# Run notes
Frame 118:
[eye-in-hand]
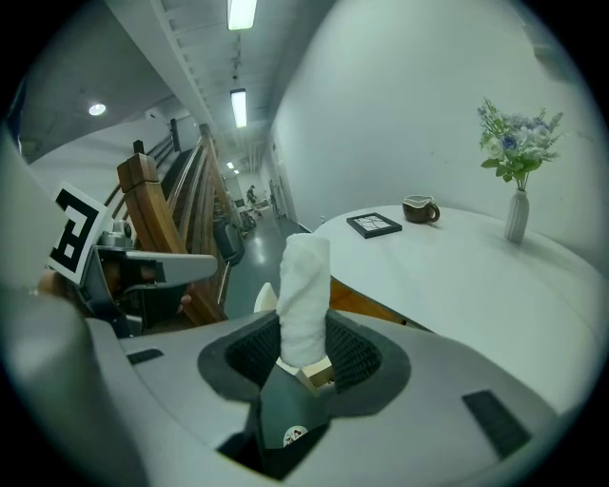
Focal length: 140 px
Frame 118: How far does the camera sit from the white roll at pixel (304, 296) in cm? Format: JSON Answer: {"result_cm": 9.6}
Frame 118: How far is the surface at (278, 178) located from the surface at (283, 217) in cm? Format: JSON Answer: {"result_cm": 109.8}
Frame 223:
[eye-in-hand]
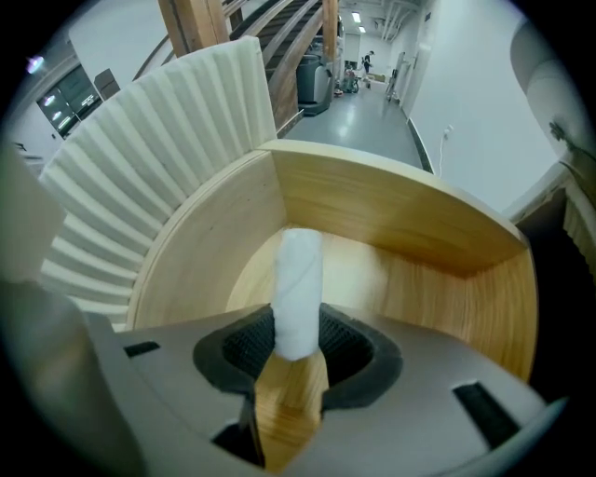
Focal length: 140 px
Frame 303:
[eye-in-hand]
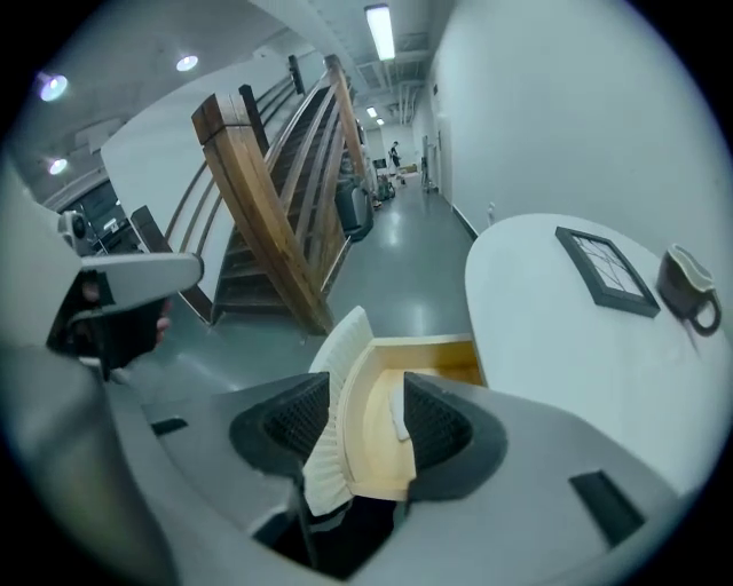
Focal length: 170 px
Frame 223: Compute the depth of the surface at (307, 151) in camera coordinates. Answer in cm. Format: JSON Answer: {"result_cm": 8.6}
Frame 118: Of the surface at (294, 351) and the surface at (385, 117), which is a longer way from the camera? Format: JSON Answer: {"result": "surface at (385, 117)"}
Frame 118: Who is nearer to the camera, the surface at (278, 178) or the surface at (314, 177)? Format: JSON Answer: {"result": "surface at (314, 177)"}
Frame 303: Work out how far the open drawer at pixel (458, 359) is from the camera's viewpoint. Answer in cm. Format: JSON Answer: {"result_cm": 28.5}
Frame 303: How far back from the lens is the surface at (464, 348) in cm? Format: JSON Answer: {"result_cm": 25.8}
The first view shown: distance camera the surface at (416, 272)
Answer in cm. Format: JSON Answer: {"result_cm": 20.8}
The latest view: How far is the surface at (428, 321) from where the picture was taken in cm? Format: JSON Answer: {"result_cm": 102.2}
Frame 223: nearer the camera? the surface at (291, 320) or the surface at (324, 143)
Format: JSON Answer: {"result": "surface at (291, 320)"}
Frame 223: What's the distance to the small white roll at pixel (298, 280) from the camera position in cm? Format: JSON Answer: {"result_cm": 9.0}
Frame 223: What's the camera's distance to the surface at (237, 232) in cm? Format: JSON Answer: {"result_cm": 12.6}
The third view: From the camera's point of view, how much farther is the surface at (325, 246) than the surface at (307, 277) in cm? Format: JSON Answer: {"result_cm": 52.3}
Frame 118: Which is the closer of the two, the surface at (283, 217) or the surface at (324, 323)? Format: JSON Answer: {"result": "surface at (324, 323)"}
